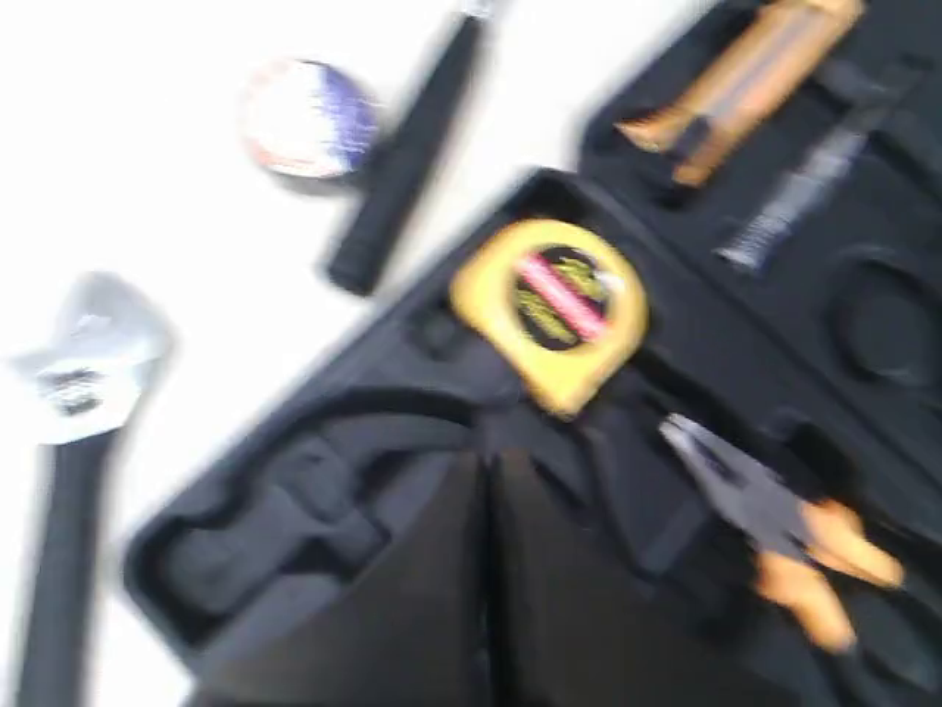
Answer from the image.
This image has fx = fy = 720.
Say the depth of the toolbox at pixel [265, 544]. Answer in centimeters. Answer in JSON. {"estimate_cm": 23.6}
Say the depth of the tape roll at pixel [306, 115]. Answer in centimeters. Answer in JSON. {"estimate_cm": 30.9}
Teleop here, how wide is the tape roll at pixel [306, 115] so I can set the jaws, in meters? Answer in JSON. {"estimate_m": 0.056}
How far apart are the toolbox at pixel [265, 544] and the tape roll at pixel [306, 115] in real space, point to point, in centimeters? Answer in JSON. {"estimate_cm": 17.5}
